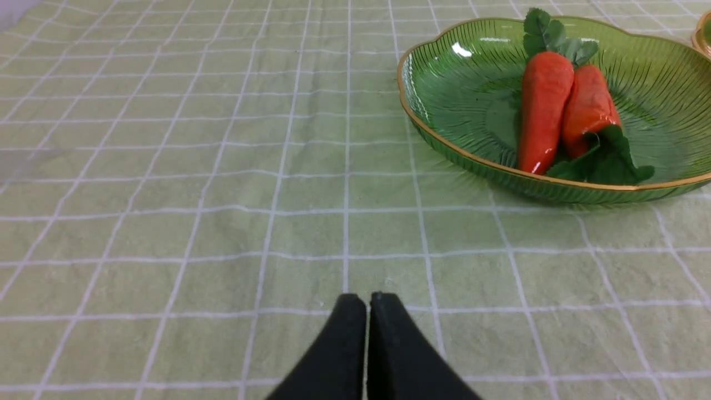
From the camera's point of view, which is nearer: the spot at pixel column 627, row 86 or the spot at pixel column 380, row 335? Answer in a sentence.
The spot at pixel column 380, row 335 is in front.
Checking: how far is the spot at pixel column 223, row 160 from my camera right now? Answer in a sentence.
It's about 372 mm away.
Tell me the distance from the viewpoint to the spot at pixel column 377, row 165. Tell me briefly.
Approximately 364 mm.
